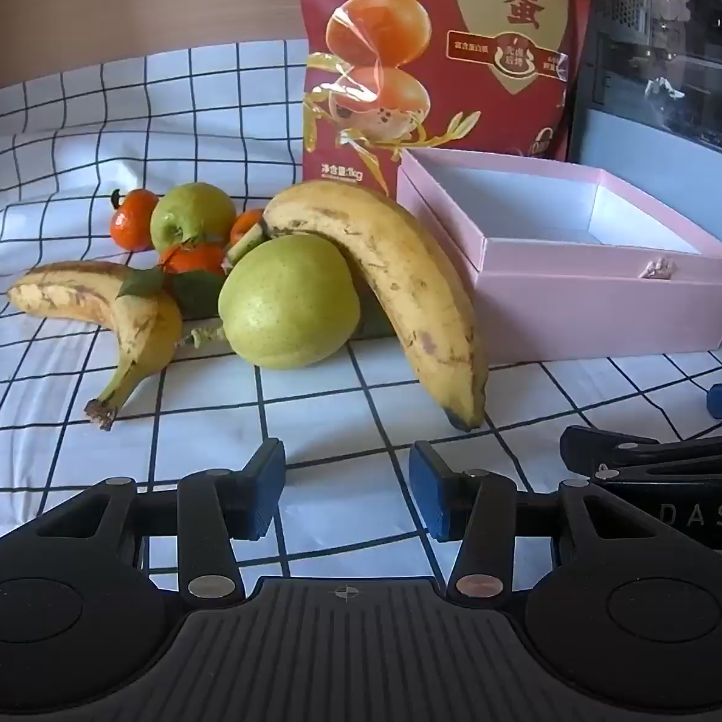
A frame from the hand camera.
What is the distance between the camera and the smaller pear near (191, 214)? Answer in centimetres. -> 27.5 cm.
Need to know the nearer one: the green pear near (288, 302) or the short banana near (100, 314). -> The green pear.
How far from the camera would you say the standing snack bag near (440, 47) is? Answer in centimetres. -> 30.6 cm.
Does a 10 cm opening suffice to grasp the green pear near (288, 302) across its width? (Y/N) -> Y.
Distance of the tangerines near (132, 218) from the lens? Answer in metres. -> 0.311 m.
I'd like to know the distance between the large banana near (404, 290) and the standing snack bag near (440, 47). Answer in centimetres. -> 25.5 cm.
